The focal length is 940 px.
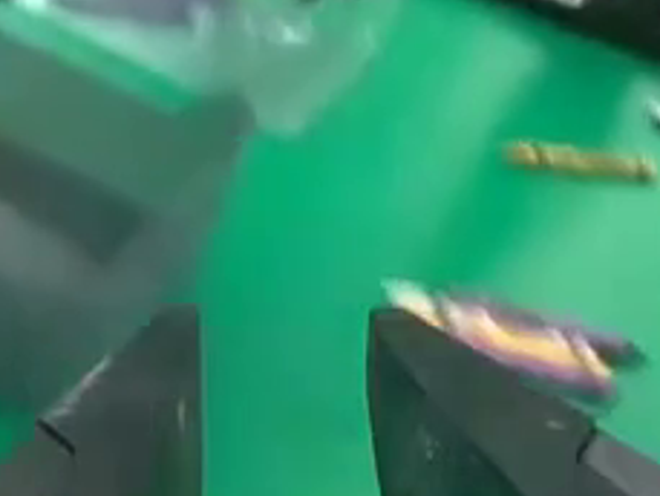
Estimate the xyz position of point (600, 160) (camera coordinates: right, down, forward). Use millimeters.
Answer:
(148, -50, 539)

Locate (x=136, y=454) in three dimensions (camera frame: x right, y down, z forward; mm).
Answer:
(-14, 15, 69)

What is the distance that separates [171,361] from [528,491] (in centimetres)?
3.5

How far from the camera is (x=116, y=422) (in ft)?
0.241

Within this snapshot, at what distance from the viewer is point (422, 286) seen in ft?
1.438

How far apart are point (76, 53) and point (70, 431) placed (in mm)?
458

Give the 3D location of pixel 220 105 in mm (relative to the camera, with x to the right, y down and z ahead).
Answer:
(-45, -57, 371)

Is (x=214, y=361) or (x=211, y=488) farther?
(x=214, y=361)

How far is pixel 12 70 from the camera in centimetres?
40.9

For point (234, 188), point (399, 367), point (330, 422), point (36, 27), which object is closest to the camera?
point (399, 367)

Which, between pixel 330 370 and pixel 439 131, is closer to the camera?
pixel 330 370

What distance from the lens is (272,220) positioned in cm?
44.5

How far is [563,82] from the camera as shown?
1.983ft

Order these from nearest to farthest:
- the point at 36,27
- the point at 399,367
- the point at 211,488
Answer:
1. the point at 399,367
2. the point at 211,488
3. the point at 36,27

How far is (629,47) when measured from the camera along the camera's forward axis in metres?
0.656

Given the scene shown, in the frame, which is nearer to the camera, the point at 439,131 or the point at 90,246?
the point at 90,246

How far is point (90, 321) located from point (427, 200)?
234mm

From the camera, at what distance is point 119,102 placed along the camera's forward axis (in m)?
0.393

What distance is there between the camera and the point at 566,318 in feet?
1.466

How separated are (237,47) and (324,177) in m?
0.109

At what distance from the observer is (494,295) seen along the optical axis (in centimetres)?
44.6

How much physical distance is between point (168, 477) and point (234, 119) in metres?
0.304

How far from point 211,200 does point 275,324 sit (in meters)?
0.072
